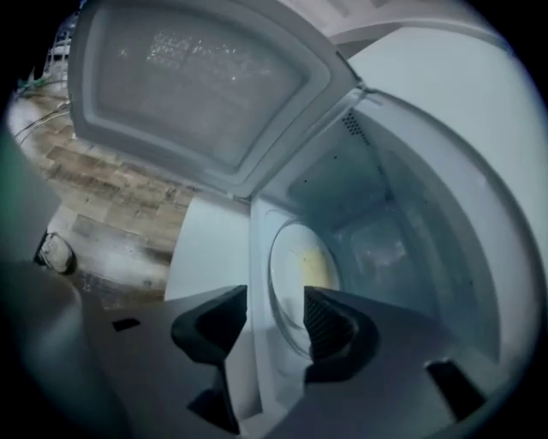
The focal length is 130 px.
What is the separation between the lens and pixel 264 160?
0.161 metres

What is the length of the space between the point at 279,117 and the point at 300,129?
0.027 meters

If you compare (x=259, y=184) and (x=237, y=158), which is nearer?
(x=237, y=158)

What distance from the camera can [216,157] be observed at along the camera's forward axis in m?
0.163

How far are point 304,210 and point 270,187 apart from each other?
3.54 inches

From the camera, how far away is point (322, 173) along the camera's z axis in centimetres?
17.8

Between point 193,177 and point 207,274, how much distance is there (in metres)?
0.139

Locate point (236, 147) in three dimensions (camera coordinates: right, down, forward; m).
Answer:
(-0.050, -0.096, 0.154)

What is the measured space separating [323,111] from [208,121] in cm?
13.2

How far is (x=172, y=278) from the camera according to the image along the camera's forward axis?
111 mm

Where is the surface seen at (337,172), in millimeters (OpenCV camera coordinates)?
(95, -71, 177)

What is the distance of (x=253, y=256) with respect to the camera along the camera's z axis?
0.560 ft

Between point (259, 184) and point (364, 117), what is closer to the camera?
point (364, 117)

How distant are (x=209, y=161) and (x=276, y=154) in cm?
9.6

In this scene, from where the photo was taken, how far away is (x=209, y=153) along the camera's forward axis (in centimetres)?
15.7

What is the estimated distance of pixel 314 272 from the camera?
196 millimetres

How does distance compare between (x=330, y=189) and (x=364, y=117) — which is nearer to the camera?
(x=364, y=117)

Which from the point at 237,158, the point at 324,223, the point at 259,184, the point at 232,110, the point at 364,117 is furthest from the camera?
the point at 324,223

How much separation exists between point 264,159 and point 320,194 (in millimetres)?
114

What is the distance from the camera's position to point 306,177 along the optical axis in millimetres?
184

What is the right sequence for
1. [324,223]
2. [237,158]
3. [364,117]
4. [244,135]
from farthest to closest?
[324,223], [237,158], [244,135], [364,117]

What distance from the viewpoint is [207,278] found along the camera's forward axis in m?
0.135

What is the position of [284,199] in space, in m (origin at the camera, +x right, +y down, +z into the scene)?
(0.017, -0.036, 0.220)
